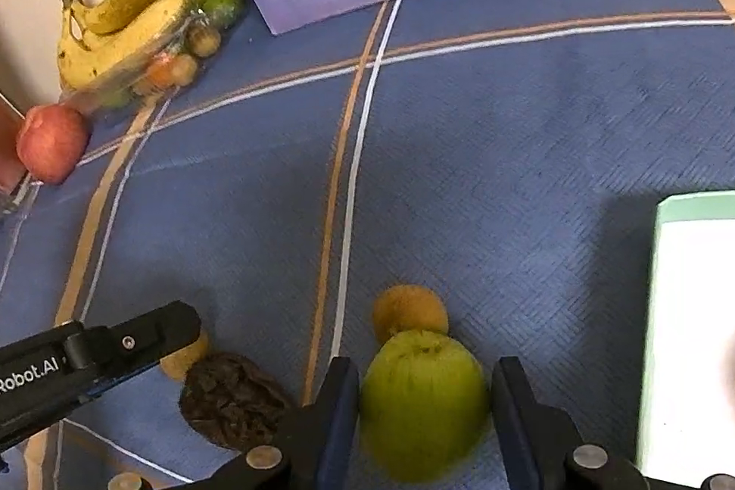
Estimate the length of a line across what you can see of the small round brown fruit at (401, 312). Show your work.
Physical span ~ 2.5 cm
Edges: (371, 317), (444, 305)
Span in the image = sqrt((444 - 371)**2 + (317 - 305)**2) = 74 px
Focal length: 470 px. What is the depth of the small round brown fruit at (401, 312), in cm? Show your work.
Distance = focal length * physical span / span in the image = 470 * 2.5 / 74 = 15.9 cm
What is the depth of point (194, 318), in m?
0.175
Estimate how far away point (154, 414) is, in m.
0.190
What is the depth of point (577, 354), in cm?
14.1
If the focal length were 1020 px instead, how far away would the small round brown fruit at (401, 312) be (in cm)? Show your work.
Distance = focal length * physical span / span in the image = 1020 * 2.5 / 74 = 34.5 cm
